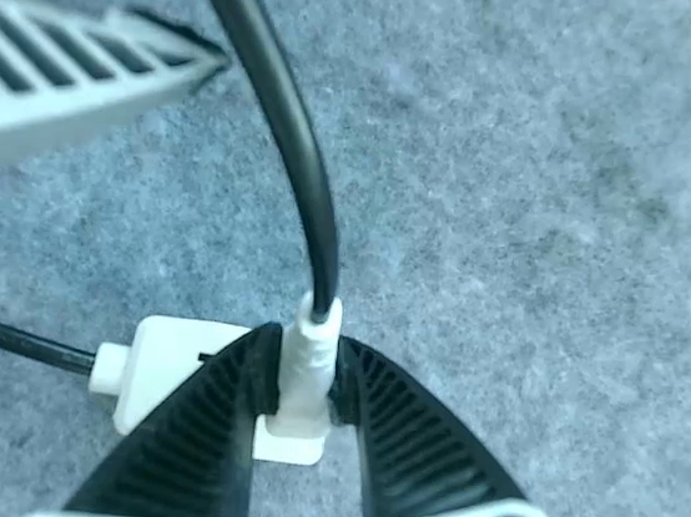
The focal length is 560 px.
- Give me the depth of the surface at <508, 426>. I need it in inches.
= 9.0
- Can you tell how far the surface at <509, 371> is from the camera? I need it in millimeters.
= 230
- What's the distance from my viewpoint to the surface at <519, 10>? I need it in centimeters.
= 26.3
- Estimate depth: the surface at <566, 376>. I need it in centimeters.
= 22.9
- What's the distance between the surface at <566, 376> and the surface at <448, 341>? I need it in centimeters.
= 4.9
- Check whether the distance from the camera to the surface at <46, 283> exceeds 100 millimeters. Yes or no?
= yes
